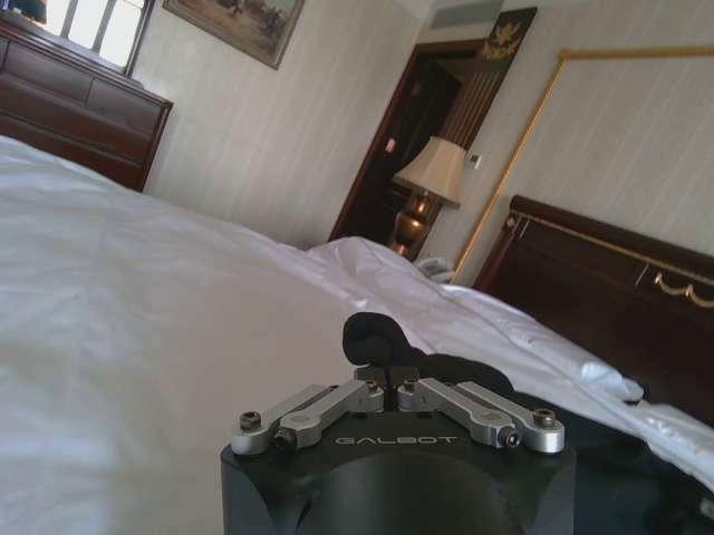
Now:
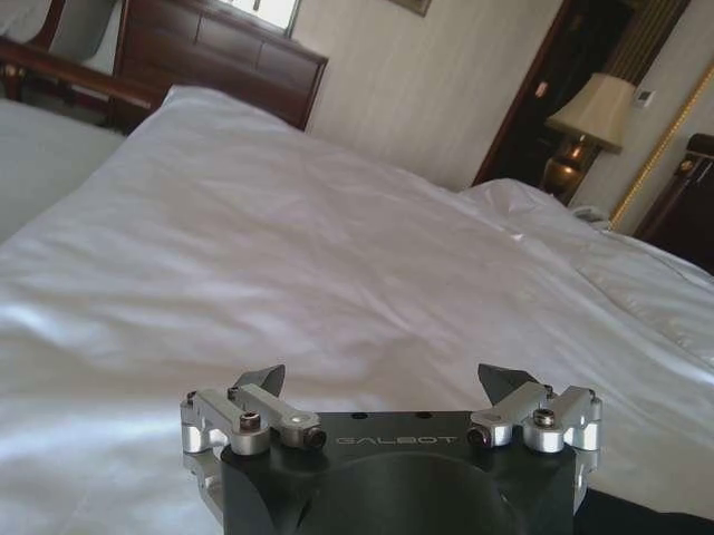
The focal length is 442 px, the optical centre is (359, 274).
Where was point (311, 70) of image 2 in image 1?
[154, 113]
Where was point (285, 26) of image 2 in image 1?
[123, 64]
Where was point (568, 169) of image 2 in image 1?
[415, 223]
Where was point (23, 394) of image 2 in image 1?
out of view
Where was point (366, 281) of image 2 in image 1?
[140, 417]
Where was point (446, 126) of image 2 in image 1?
[303, 176]
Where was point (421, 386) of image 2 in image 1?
out of view
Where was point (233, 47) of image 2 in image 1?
[55, 81]
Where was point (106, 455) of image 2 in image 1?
out of view
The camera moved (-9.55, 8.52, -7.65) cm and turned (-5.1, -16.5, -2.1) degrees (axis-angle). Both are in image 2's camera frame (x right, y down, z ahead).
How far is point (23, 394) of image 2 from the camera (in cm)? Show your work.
Same point in image 1: out of view, so can't triangulate
Depth by eye ≈ 24.5 cm
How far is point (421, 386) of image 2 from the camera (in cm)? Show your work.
Same point in image 1: out of view, so can't triangulate
Depth by eye ≈ 41.6 cm
